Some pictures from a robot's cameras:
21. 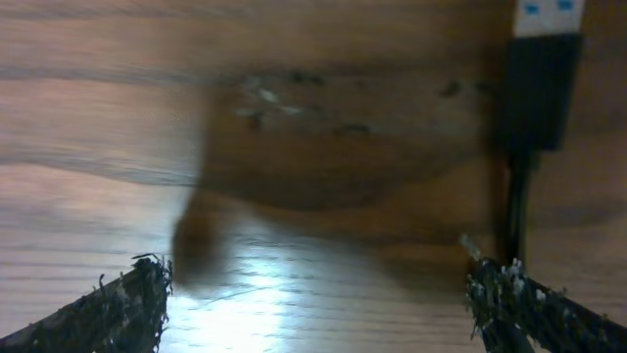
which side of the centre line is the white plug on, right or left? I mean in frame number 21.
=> right
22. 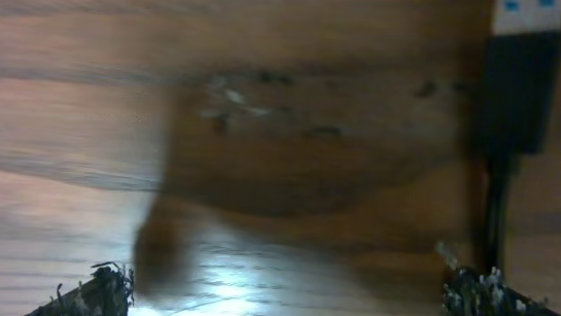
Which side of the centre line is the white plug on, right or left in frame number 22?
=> right
